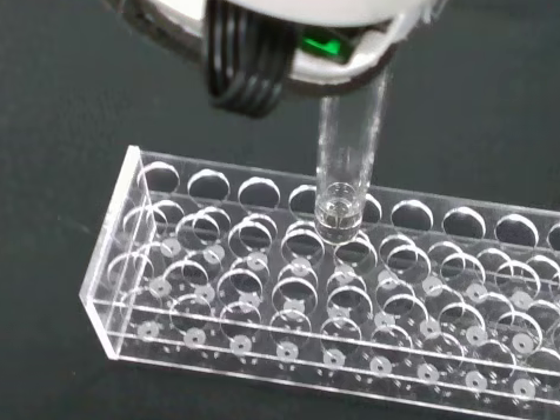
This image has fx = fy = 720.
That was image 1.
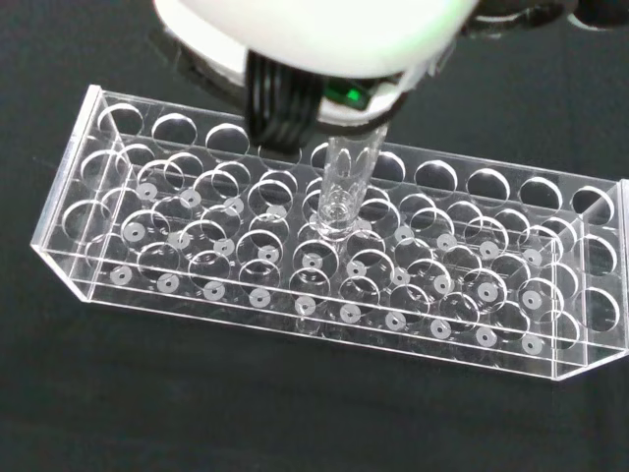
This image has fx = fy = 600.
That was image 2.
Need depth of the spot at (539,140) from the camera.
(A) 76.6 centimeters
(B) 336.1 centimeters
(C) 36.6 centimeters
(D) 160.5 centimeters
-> (C)
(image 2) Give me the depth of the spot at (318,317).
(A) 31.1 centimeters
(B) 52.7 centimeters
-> (A)
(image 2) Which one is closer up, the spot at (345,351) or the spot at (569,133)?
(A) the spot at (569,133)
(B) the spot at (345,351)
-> (B)
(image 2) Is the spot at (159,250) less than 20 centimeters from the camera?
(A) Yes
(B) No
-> (B)
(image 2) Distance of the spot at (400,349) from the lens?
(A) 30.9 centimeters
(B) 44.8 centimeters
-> (A)
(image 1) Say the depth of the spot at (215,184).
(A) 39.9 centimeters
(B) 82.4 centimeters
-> (A)
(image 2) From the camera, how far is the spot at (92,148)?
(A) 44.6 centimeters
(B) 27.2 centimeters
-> (B)
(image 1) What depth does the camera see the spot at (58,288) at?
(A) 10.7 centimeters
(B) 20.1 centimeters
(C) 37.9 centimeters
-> (C)
